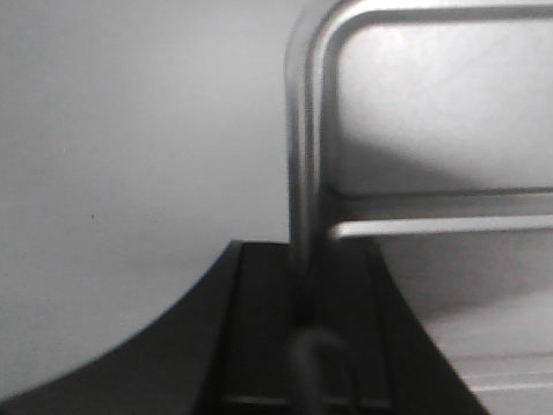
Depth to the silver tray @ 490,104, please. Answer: Roughly 13 centimeters
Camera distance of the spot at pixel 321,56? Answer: Roughly 12 centimeters
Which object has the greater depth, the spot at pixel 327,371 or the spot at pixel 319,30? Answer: The spot at pixel 319,30
